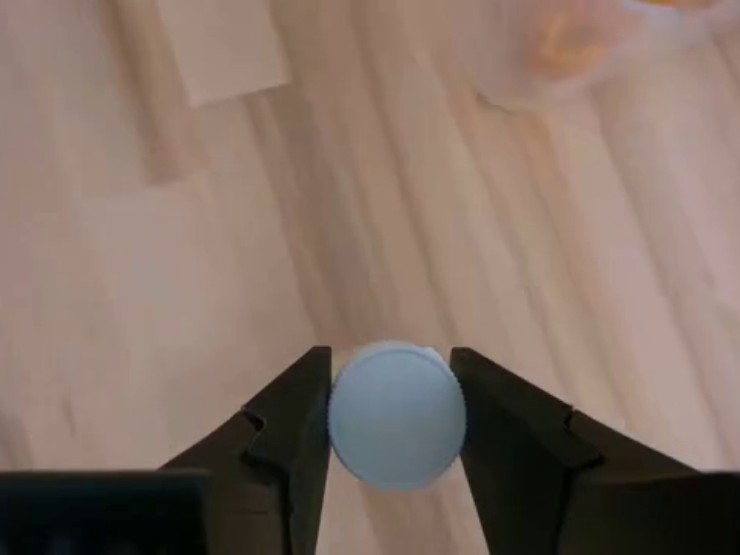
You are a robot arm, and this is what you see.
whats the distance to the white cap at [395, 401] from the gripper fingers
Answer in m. 0.017 meters
